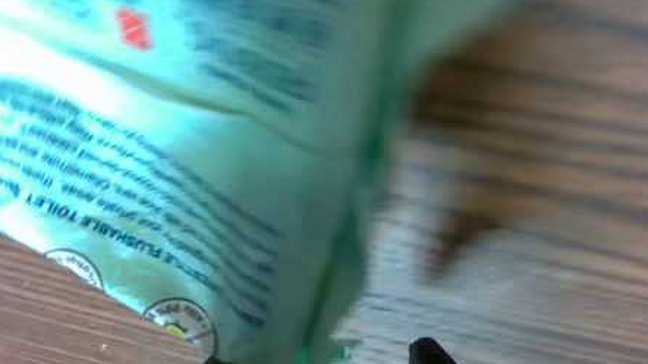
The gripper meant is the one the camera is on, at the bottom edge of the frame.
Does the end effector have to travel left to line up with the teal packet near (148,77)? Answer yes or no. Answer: Yes
